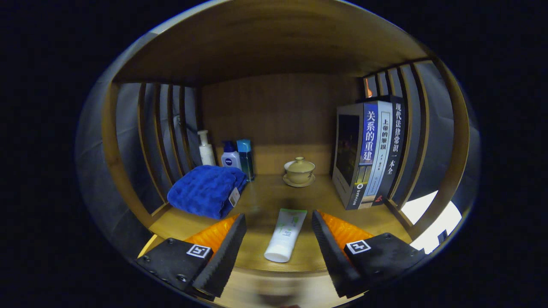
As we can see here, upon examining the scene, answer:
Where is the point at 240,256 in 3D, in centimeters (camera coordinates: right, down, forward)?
(-8.7, 25.6, 23.6)

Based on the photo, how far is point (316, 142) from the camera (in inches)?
22.13

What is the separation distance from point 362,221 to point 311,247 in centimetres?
17.6

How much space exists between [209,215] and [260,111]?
1.524ft

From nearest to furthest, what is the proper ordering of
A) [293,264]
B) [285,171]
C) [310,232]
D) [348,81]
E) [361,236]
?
[361,236] → [293,264] → [310,232] → [348,81] → [285,171]

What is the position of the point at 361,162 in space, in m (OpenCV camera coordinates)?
(0.208, 0.008, 0.306)

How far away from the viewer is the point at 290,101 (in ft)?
1.641

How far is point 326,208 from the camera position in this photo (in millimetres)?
395

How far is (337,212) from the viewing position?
371mm

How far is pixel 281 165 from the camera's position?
0.628m

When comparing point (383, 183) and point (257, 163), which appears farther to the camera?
point (257, 163)

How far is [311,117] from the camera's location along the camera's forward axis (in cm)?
51.9

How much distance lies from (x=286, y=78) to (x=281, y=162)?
414mm

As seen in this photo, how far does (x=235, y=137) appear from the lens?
1.947 feet

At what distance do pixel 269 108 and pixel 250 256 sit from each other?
1.853 ft

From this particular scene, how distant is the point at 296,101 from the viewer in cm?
49.8

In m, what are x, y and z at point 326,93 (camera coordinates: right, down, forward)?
(0.186, -0.297, 0.466)

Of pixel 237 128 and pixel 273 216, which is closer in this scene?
pixel 273 216

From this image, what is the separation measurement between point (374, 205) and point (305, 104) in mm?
493

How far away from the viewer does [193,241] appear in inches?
2.95

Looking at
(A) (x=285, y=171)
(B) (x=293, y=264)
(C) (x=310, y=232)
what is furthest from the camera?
(A) (x=285, y=171)

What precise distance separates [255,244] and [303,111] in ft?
1.749

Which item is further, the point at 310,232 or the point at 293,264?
the point at 310,232
